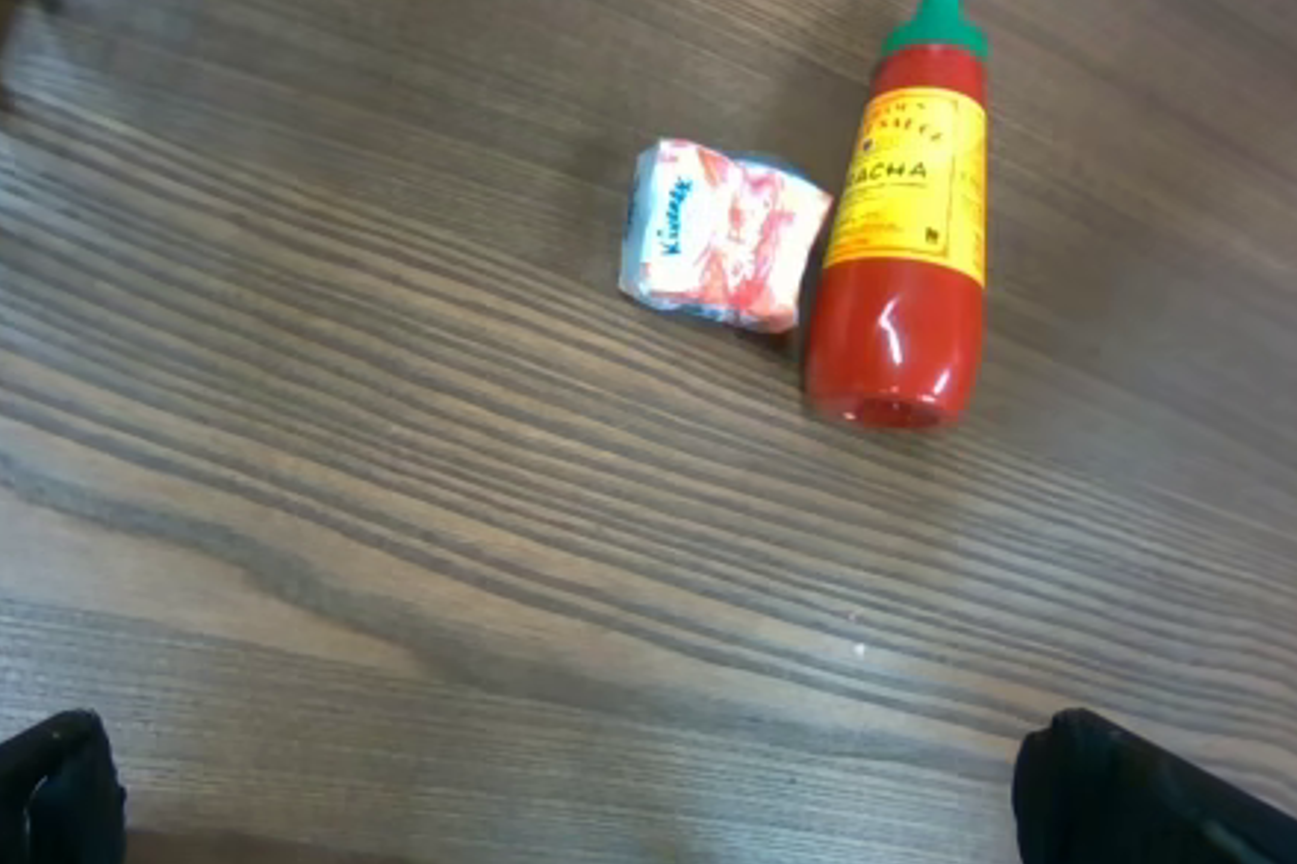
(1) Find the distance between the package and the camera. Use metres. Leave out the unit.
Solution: 0.335
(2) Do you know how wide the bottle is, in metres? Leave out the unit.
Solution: 0.049
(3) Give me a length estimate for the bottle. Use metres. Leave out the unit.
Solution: 0.159
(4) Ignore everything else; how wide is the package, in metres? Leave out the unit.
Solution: 0.066
